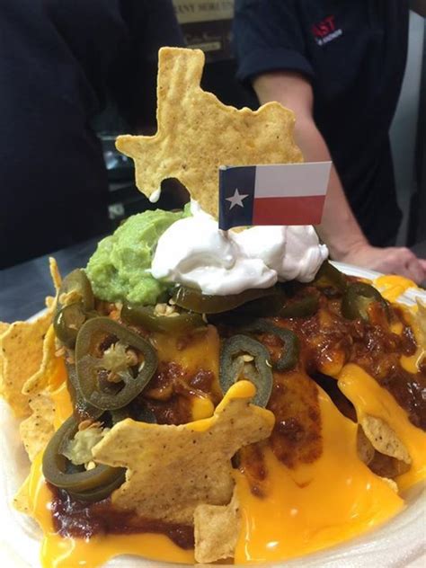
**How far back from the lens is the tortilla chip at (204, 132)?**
Around 31.1 cm

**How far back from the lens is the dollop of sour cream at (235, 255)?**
Around 30.3 cm

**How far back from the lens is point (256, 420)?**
Around 28.0 cm

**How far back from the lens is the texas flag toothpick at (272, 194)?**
Around 29.1 cm

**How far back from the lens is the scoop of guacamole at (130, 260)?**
Around 31.4 cm

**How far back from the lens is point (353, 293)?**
Around 32.6 cm

